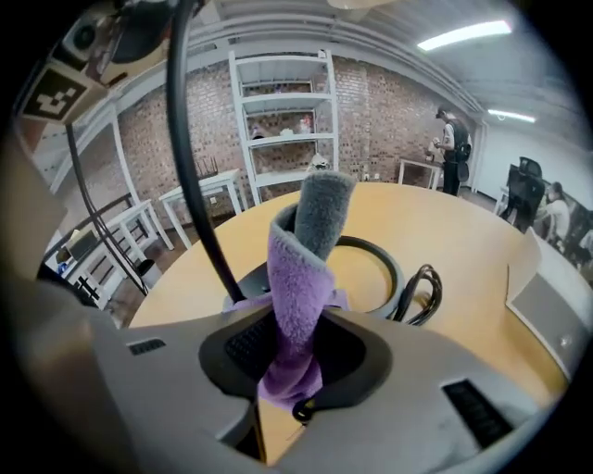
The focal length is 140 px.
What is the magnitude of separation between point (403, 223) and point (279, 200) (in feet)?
1.144

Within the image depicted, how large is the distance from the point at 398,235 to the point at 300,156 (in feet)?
6.654

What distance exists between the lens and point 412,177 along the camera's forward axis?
2.346 m

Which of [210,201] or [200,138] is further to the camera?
[210,201]

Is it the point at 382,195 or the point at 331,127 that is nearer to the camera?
the point at 382,195

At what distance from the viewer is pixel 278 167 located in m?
1.930

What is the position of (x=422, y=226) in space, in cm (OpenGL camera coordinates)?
(27.5, 1.3, -24.4)

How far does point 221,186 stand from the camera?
121.8 cm

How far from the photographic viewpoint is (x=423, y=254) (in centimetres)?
18.1

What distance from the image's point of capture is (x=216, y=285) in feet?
0.578

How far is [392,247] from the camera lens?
0.205 meters

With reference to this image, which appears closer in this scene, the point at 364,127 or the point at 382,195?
the point at 382,195

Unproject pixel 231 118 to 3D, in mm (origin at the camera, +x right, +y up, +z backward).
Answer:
(-896, 1530, -1453)

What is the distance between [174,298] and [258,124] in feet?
6.990

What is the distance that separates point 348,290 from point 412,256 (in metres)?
0.128

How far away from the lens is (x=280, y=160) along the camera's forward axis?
6.189ft

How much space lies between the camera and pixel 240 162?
1794 millimetres

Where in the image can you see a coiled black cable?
[422, 293]
